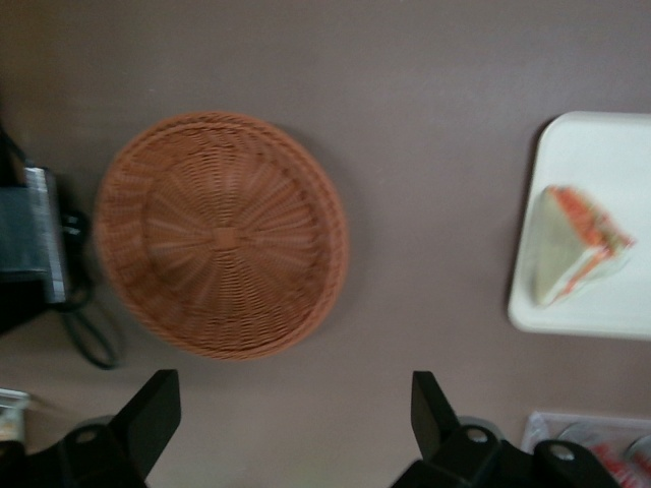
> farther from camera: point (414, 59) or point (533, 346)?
point (533, 346)
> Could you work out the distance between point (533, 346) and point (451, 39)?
15.6 inches
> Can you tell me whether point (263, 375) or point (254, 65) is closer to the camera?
point (254, 65)
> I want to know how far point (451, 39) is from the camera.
16.9 inches
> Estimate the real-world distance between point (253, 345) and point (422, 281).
9.0 inches
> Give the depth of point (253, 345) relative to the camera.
19.3 inches
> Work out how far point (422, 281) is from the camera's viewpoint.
19.9 inches
